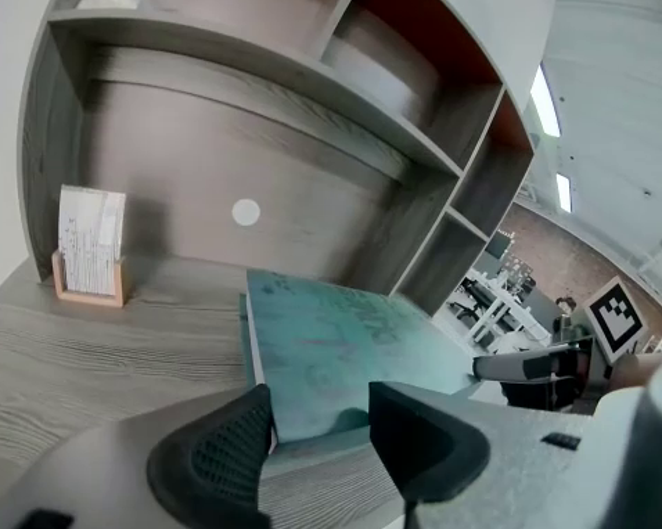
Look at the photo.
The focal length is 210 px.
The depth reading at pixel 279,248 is 16.6 inches.
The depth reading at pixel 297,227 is 16.3 inches.
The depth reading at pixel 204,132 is 10.3 inches.
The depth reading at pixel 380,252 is 18.9 inches.
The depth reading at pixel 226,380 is 7.7 inches.
